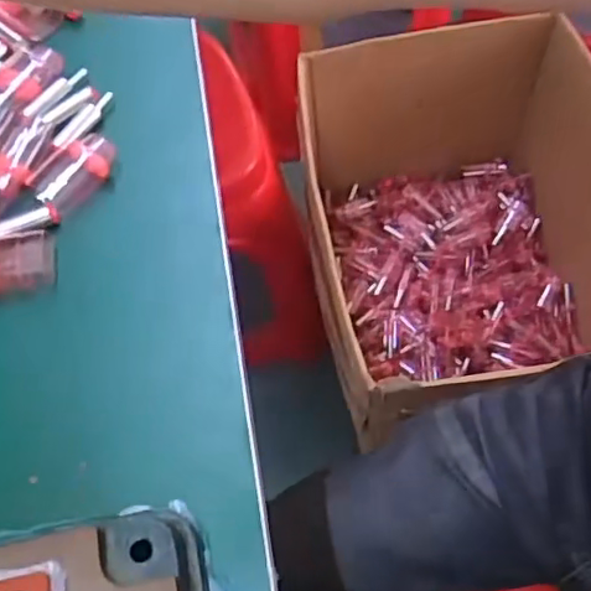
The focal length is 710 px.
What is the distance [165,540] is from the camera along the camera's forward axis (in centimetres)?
35.8

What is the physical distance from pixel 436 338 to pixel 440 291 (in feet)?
0.258

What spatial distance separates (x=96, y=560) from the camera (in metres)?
0.343

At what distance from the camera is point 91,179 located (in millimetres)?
493

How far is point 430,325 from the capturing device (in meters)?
1.093

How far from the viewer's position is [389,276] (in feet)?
3.724

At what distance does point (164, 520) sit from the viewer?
0.368 m

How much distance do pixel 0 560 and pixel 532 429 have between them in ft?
1.260

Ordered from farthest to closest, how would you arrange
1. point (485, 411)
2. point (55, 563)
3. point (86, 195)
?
point (485, 411)
point (86, 195)
point (55, 563)

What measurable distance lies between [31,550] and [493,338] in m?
0.853

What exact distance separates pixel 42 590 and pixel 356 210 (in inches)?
36.83

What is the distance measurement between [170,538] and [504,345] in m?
0.814

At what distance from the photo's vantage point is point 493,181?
1183 mm

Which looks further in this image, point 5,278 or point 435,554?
point 435,554

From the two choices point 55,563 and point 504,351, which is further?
point 504,351

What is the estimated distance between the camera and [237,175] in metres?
0.829

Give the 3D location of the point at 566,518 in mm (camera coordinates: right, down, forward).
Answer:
(198, 162, 500)

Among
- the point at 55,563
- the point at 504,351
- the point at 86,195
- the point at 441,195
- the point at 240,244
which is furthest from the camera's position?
the point at 441,195

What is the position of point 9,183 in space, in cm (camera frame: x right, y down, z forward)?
(-19.1, -7.4, 48.5)

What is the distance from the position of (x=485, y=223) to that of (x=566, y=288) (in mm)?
163

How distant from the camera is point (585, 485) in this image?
0.514 metres

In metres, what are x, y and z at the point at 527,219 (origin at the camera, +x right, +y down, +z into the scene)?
(0.375, -0.122, 1.139)

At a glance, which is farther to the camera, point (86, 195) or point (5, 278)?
point (86, 195)
